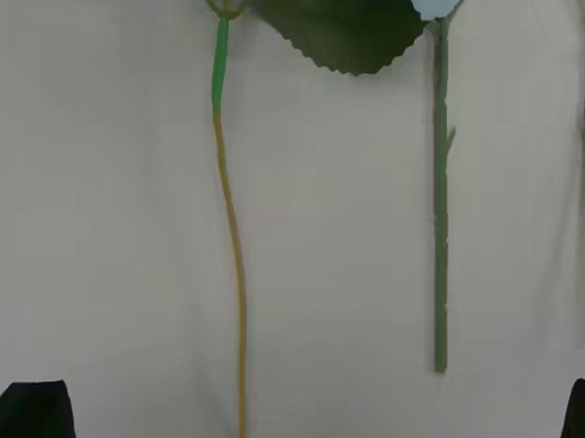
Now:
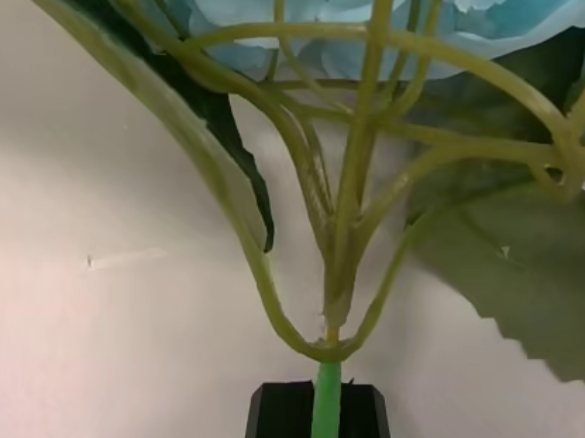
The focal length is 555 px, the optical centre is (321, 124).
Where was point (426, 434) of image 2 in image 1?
[277, 85]
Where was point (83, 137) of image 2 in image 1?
out of view
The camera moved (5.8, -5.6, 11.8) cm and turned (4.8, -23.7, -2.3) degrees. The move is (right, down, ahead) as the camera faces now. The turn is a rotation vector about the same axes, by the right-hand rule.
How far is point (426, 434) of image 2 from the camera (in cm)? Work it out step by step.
In image 1: (277, 85)
Lens distortion: small
Without the rotation = (277, 85) rotated by (-4.8, 23.7, 2.3) degrees = (515, 134)
Disparity in y = 134 − 434 = -300 px
Pixels from centre = 134 − 124 = 10 px
Depth = (focal length × move down − pixels from centre × move ahead) / disparity = (555 × (-5.6) − 10 × 11.8) / (-300) = (-3108 − 118) / (-300) = -3226 / (-300) = 10.8 cm
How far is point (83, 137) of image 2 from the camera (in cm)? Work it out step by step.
In image 1: out of view, so can't triangulate
Depth by eye ≈ 11.2 cm
